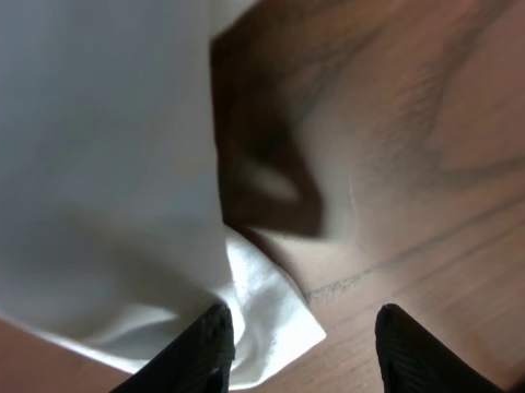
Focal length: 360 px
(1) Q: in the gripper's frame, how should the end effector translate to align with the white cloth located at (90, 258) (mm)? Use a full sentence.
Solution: You point straight at the white cloth located at (90, 258) after moving 55 millimeters left and 18 millimeters up.
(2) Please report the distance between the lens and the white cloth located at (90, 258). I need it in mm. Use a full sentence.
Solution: The distance from the camera to the white cloth located at (90, 258) is 91 millimeters.
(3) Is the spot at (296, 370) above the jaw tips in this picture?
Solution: No.
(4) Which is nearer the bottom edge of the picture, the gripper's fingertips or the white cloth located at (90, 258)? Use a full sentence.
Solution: The gripper's fingertips are nearer the bottom of the picture than the white cloth located at (90, 258).
